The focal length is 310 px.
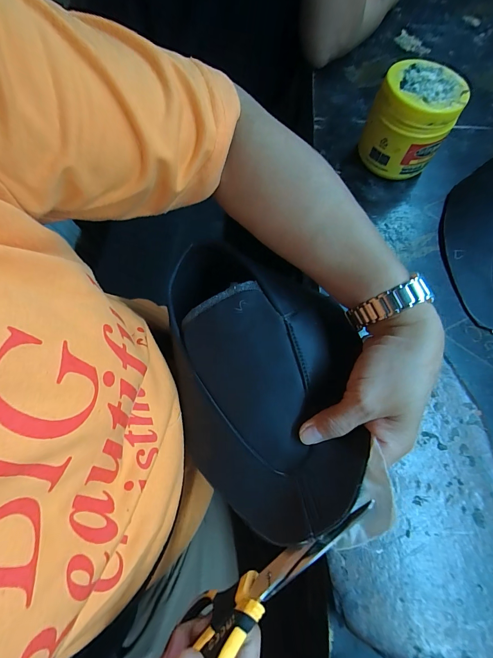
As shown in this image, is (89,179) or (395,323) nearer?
(89,179)

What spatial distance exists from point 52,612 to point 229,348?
18.5 cm

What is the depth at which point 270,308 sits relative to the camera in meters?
0.252

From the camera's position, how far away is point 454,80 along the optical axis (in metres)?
0.328

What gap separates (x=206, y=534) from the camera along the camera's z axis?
38.0 cm

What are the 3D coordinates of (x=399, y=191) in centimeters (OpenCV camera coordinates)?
(19.9, -17.9, 40.2)

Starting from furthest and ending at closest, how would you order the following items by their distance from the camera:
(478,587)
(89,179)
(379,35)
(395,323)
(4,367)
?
(379,35), (478,587), (395,323), (89,179), (4,367)

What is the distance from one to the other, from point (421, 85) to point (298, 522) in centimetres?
42.7

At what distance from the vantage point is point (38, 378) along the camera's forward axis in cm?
15.1

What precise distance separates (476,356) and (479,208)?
174 millimetres

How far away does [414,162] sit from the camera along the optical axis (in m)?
0.371

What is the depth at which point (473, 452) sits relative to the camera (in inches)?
11.27

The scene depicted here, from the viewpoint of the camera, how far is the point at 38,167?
15.8 cm

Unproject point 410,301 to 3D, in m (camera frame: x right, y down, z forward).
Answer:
(0.108, -0.018, 0.204)

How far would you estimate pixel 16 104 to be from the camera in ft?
0.460

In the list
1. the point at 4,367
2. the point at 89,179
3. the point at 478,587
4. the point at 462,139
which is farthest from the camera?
the point at 462,139

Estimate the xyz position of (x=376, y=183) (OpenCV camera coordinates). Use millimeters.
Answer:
(170, -190, 407)

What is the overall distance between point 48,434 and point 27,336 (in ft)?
0.166

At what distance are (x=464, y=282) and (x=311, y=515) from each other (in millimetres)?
314

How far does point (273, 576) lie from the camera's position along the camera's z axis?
0.666 feet

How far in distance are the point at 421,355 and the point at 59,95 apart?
243 millimetres

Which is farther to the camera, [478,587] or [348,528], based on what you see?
[478,587]

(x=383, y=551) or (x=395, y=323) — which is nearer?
(x=395, y=323)
